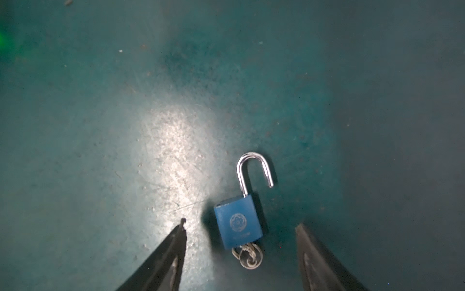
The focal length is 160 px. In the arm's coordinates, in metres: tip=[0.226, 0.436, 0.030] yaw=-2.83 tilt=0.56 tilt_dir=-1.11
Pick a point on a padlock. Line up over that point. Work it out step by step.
Padlock: pixel (237, 224)
Spot straight below the gripper: (239, 230)
Gap right in the picture ≈ -0.001 m
Gap up in the picture ≈ 0.003 m
Picture right, in the arm's axes = (cos(yaw), sin(yaw)) = (cos(-2.83), sin(-2.83)) = (-0.952, -0.307)
Picture up, in the arm's axes = (-sin(yaw), cos(yaw)) = (0.307, -0.952)
Move = gap right × picture right + gap up × picture up = -0.001 × (-0.952, -0.307) + 0.003 × (0.307, -0.952) = (0.002, -0.003) m
Goal = tip + move = (0.226, 0.436) + (0.002, -0.003) = (0.228, 0.433) m
Distance to move = √(0.002² + (-0.003)²) = 0.004 m
Lined up to begin with (within 0.02 m)? 0.004 < 0.02, so yes
